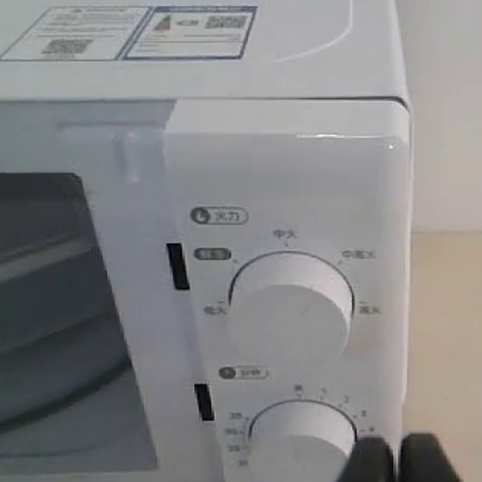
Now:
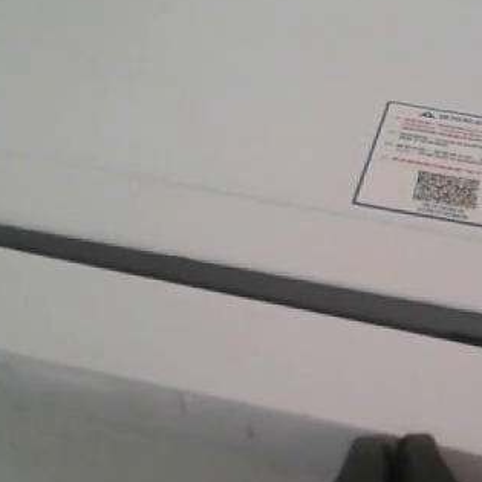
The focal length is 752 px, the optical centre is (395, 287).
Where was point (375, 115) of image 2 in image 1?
[36, 22]
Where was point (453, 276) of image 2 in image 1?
[45, 90]
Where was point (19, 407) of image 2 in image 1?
out of view
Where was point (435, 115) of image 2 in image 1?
[82, 10]
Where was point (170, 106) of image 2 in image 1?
out of view
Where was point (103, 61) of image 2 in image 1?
out of view
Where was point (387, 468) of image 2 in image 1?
on the gripper
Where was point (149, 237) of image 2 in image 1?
out of view
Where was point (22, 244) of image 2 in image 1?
out of view
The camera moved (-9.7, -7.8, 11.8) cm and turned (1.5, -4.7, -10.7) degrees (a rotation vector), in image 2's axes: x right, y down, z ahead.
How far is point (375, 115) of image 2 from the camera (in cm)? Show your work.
Same point in image 1: (36, 22)
Lens distortion: too large to triangulate
Depth ~ 21.9 cm
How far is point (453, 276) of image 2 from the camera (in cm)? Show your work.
Same point in image 1: (45, 90)
Lens distortion: small
Without the rotation = (45, 90) rotated by (-1.5, 4.7, 10.7) degrees = (158, 63)
Parallax in x = 158 - 453 = -295 px
Pixels from centre = 158 - 395 = -237 px
Depth = (focal length * move right - pixels from centre * move ahead) / parallax = (752 * (-9.7) - (-237) * 11.8) / (-295) = (-7294.4 - (-2796.6)) / (-295) = -4497.8 / (-295) = 15.2 cm
